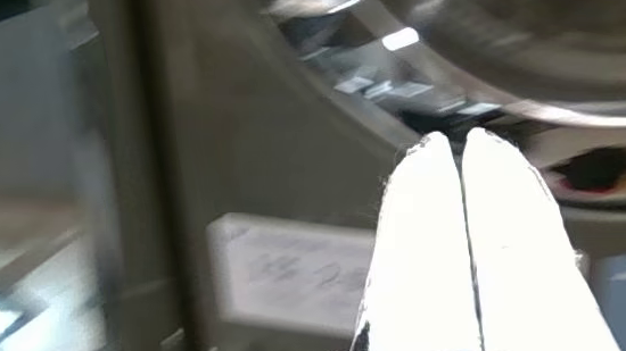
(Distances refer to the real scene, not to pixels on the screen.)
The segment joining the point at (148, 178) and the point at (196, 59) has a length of 15.9 cm.
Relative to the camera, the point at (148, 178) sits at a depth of 65.6 cm.
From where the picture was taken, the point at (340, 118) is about 51.2 cm away.
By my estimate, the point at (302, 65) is 50.0 cm from the camera.
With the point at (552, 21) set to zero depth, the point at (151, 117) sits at 19.6 cm.
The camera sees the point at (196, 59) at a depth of 53.5 cm.
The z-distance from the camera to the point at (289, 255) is 58.1 cm.
